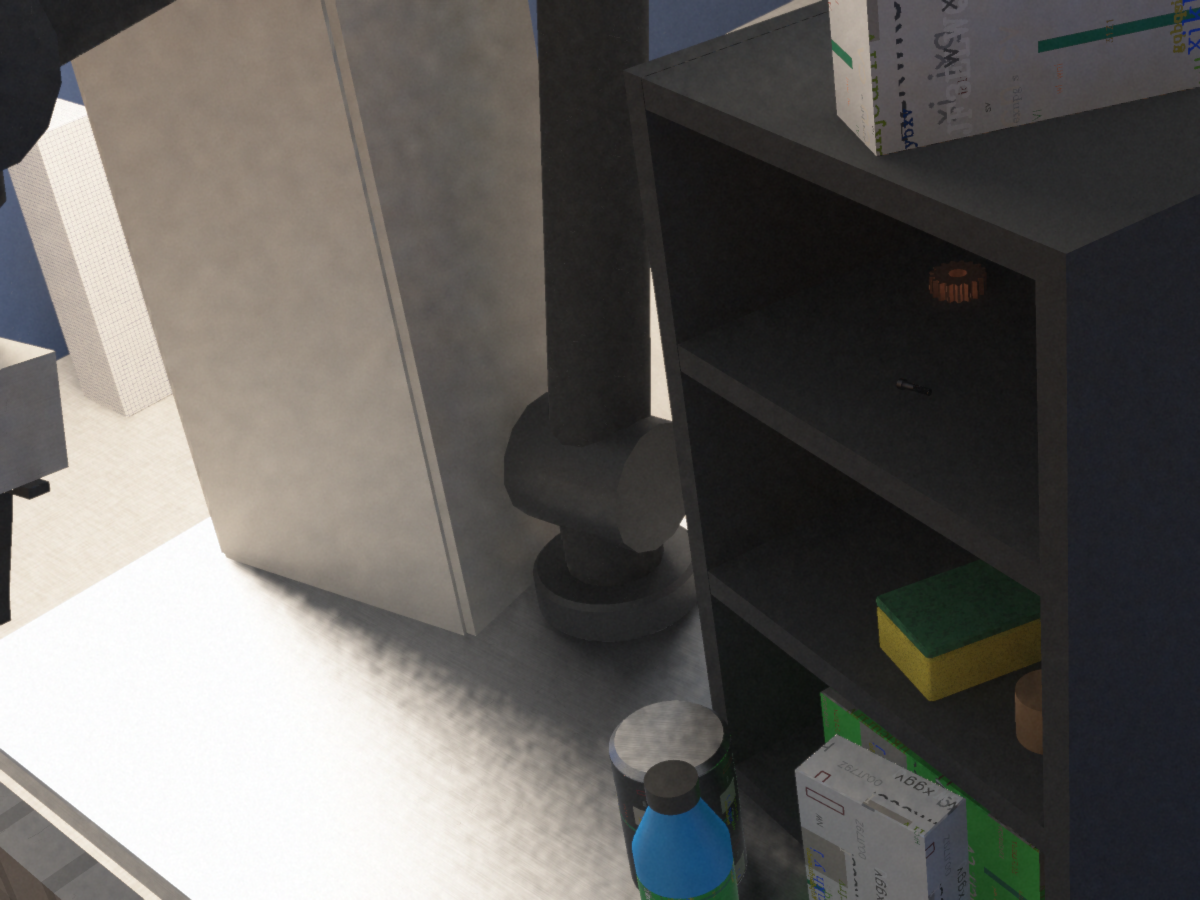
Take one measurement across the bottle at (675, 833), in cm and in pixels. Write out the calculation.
True span ≈ 5.2 cm
Edges: (633, 839), (726, 826)
Apparent span = √((726 - 633)² + (839 - 826)²) = 94 px
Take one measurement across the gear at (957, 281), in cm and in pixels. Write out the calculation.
True span ≈ 3.2 cm
Edges: (929, 281), (986, 281)
Apparent span = 986 - 929 = 57 px
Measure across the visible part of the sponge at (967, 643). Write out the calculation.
True span ≈ 6.5 cm
Edges: (942, 573), (981, 682)
Apparent span = √((981 - 942)² + (682 - 573)²) = 116 px
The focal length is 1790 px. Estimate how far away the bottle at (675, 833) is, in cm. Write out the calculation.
Depth = focal length · true span / apparent span = 1790 · 5.2 / 94 = 99.0 cm
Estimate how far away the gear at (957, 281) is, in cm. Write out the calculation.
Depth = focal length · true span / apparent span = 1790 · 3.2 / 57 = 100.5 cm
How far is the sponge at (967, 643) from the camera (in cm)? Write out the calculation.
Depth = focal length · true span / apparent span = 1790 · 6.5 / 116 = 100.3 cm
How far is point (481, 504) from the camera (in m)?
1.346
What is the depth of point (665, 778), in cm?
97.7
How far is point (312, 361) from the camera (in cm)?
131.0
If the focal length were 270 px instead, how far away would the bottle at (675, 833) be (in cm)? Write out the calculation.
Depth = focal length · true span / apparent span = 270 · 5.2 / 94 = 14.9 cm
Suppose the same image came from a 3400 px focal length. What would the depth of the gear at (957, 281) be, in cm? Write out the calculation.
Depth = focal length · true span / apparent span = 3400 · 3.2 / 57 = 190.9 cm
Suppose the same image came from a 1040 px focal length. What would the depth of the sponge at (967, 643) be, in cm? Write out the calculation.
Depth = focal length · true span / apparent span = 1040 · 6.5 / 116 = 58.3 cm
